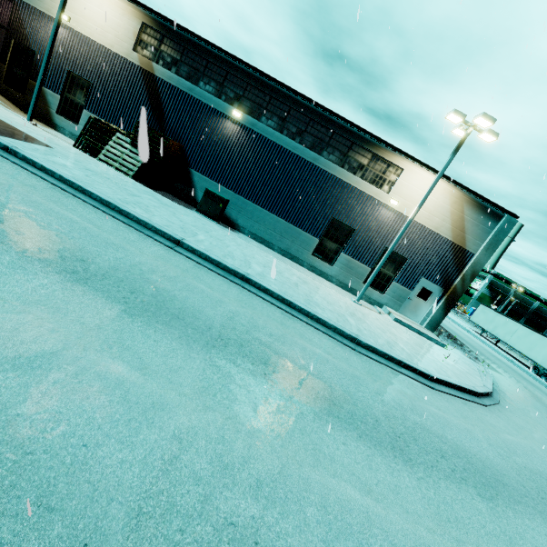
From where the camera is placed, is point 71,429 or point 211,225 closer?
point 71,429

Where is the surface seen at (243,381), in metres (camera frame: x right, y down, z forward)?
(-0.50, 1.76, 4.75)

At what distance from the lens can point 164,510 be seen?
2534mm

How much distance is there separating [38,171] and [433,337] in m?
18.7

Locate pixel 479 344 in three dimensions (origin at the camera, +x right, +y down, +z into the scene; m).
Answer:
(20.70, 7.18, 29.81)

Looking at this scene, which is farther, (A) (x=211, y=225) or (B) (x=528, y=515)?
(A) (x=211, y=225)

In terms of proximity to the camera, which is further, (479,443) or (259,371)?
(479,443)

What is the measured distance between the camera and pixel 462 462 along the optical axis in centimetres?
619

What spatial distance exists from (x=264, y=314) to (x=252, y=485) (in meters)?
4.76

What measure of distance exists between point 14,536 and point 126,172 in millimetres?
15084

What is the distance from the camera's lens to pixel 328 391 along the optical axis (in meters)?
5.92

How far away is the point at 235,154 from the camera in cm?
1639

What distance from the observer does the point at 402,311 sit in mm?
17782

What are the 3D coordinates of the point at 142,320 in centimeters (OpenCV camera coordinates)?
(-220, 78, 481)

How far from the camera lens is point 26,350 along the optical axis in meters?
3.22

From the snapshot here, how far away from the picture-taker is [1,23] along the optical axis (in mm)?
17604

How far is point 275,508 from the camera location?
310cm

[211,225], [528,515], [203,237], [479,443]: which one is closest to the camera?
[528,515]

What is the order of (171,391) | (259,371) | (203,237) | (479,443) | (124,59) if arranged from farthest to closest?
(124,59) > (203,237) > (479,443) > (259,371) > (171,391)

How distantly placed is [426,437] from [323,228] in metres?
12.2

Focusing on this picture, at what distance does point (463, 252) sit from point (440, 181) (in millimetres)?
4212

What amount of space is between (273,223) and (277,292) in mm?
8596

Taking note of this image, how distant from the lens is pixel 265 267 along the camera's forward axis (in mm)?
11496
